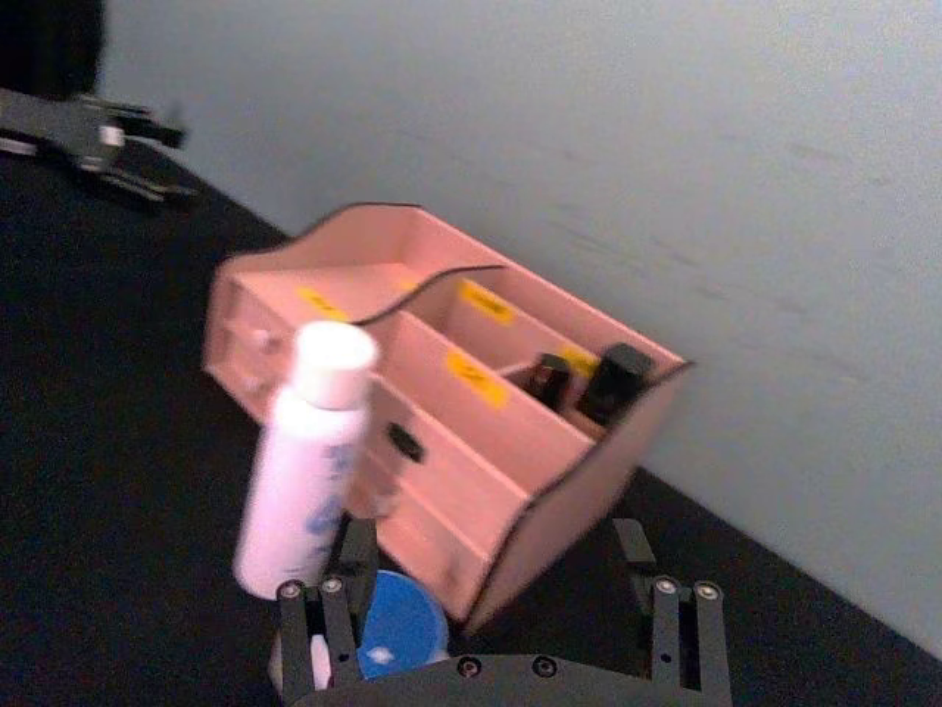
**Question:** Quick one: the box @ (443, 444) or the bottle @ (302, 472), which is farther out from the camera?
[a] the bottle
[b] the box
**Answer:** [b]

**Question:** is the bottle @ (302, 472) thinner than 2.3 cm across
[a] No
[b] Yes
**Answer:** [a]

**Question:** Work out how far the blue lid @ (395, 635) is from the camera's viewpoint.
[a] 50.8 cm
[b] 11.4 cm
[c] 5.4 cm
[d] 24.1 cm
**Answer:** [d]

